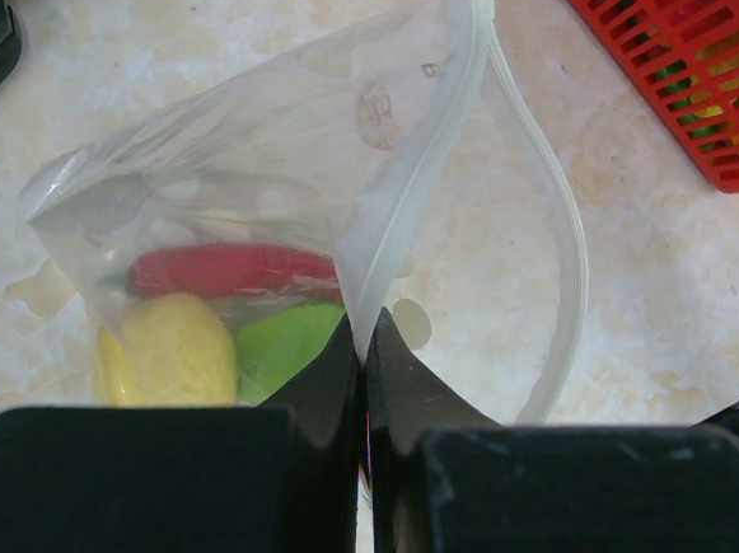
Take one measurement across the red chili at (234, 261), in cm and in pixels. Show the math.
Physical size: about 2.9 cm
Endpoints: (234, 295), (235, 243)
Size in the image = sqrt((235 - 234)^2 + (295 - 243)^2) = 52 px
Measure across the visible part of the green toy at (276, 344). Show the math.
Physical size: about 6.2 cm
Endpoints: (240, 375), (326, 303)
Size in the image = sqrt((326 - 240)^2 + (375 - 303)^2) = 112 px
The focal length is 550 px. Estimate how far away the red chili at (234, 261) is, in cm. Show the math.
Depth = focal length * physical size / size in the image = 550 * 2.9 / 52 = 30.7 cm
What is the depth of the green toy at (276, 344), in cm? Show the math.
Depth = focal length * physical size / size in the image = 550 * 6.2 / 112 = 30.4 cm
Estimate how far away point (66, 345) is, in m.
0.313
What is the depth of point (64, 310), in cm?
31.5
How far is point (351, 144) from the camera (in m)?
0.311
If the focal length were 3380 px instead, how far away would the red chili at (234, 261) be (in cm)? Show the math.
Depth = focal length * physical size / size in the image = 3380 * 2.9 / 52 = 188.5 cm
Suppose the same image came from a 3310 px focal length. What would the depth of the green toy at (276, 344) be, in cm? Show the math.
Depth = focal length * physical size / size in the image = 3310 * 6.2 / 112 = 183.2 cm
